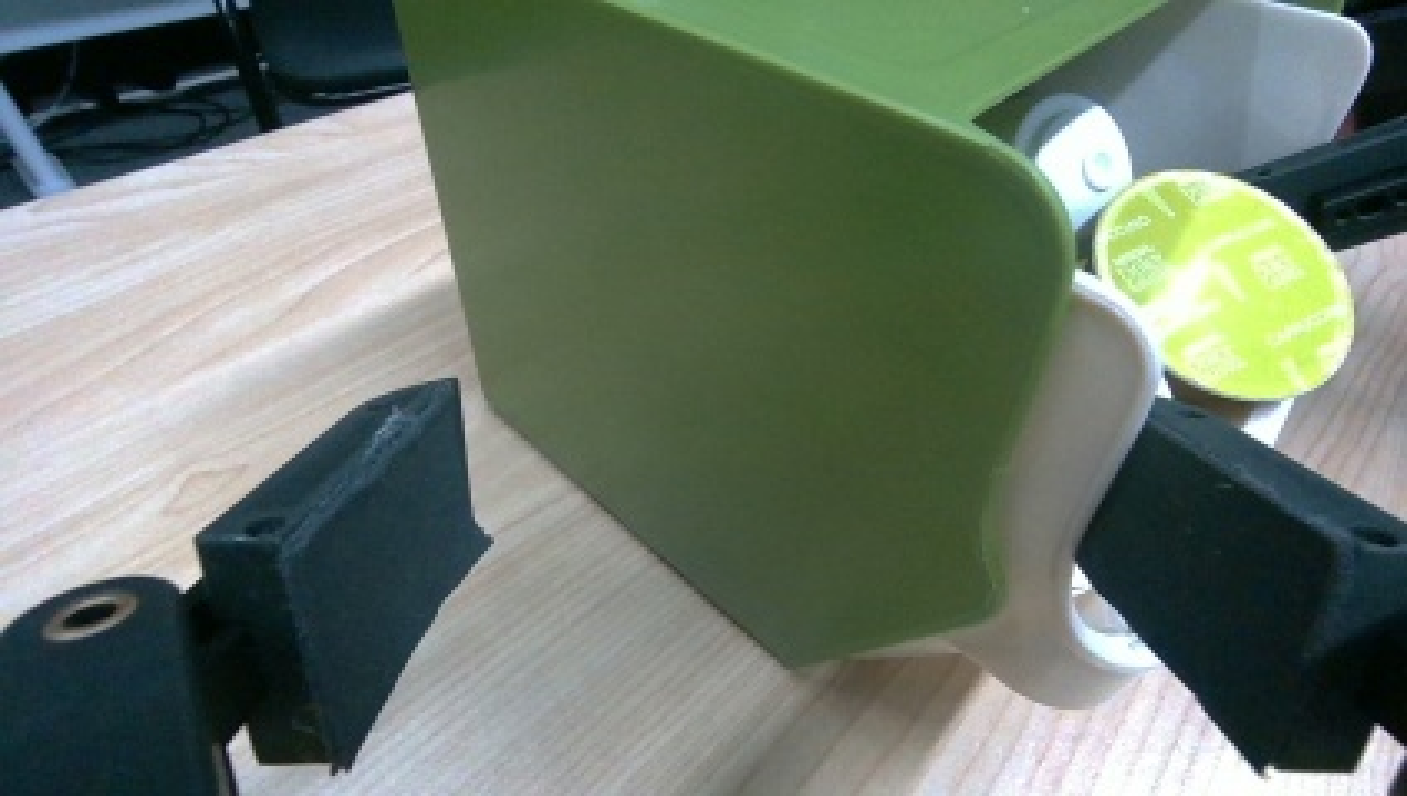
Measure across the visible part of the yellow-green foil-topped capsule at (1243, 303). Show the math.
True span ≈ 5.1 cm
Edges: (1152, 177), (1306, 389)
Span in pixels = √((1306 − 1152)² + (389 − 177)²) = 262 px
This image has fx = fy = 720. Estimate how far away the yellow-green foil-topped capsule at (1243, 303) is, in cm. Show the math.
Depth = focal length × true span / span in pixels = 720 × 5.1 / 262 = 14.0 cm
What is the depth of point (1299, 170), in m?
0.155
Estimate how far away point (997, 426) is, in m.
0.087
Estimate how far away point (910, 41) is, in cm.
9.4
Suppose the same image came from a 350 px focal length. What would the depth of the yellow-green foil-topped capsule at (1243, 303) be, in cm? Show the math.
Depth = focal length × true span / span in pixels = 350 × 5.1 / 262 = 6.8 cm
